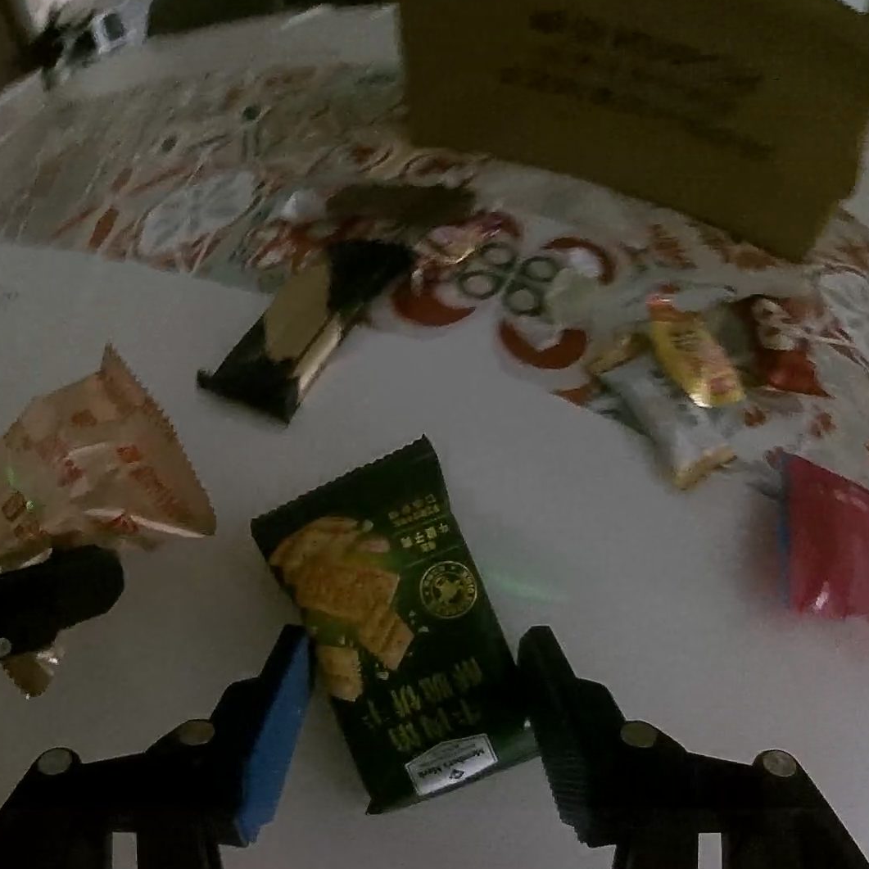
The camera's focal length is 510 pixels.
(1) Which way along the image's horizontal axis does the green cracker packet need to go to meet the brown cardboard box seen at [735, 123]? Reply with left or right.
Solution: right
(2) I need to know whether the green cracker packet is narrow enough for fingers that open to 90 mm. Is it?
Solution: yes
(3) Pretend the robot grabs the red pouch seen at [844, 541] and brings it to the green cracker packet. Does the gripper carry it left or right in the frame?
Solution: left
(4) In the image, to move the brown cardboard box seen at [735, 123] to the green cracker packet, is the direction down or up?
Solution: down
